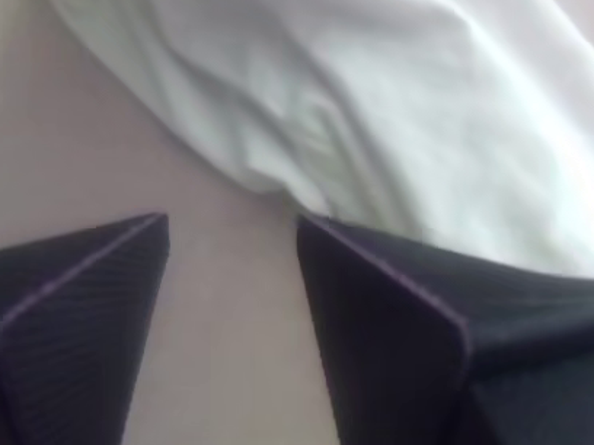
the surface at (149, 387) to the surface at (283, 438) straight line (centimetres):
9
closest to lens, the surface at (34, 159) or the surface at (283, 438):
surface at (283, 438)
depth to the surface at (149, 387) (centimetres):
28
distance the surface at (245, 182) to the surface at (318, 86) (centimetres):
7
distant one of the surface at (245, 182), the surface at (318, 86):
surface at (245, 182)
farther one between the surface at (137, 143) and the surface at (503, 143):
surface at (137, 143)
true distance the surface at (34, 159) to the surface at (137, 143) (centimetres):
10
